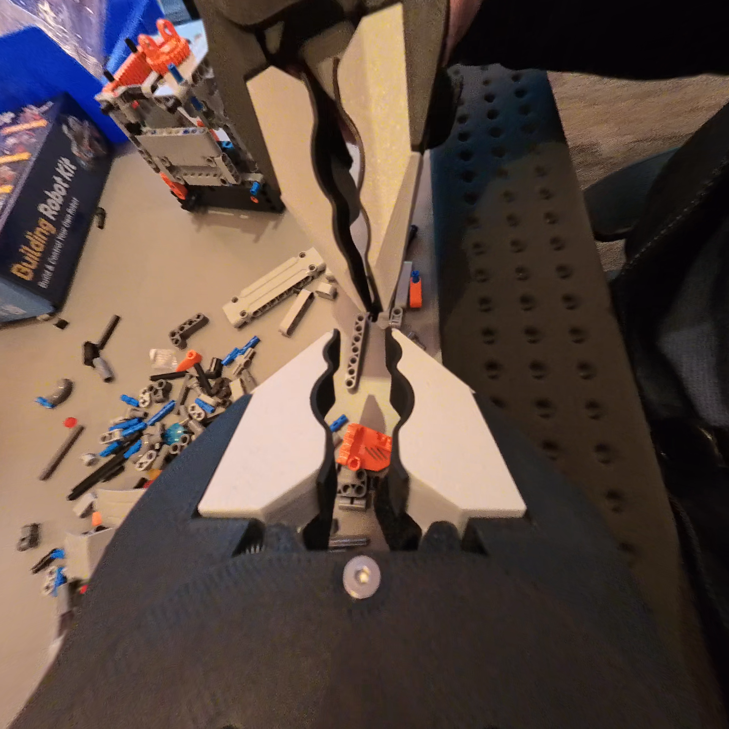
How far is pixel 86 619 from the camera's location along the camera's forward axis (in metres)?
0.05

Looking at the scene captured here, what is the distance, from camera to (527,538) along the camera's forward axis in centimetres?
5.8

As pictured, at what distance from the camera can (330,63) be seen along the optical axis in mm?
117

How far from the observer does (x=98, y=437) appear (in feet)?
0.76

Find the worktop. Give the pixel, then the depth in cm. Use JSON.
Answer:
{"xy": [158, 256], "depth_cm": 28.7}

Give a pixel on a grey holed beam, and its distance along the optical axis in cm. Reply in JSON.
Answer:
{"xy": [356, 355], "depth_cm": 20.9}

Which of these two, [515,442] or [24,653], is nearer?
[515,442]

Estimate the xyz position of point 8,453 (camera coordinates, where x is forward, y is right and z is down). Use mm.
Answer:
(240, -279, 70)

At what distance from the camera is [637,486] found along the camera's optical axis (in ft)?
0.47

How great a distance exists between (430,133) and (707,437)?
0.20 meters

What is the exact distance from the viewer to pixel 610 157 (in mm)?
1099

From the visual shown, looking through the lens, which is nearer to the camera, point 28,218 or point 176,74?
point 176,74

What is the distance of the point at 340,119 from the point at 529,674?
187 millimetres

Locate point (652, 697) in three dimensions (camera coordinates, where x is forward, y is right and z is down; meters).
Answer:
(0.041, 0.038, 0.044)

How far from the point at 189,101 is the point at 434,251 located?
19.3 cm

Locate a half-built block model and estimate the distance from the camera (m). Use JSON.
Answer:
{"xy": [185, 130], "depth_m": 0.217}

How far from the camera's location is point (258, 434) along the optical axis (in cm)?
8.0

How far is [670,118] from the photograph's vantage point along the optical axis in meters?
1.11

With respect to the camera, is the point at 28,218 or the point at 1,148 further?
the point at 1,148

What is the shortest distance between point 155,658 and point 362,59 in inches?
6.35
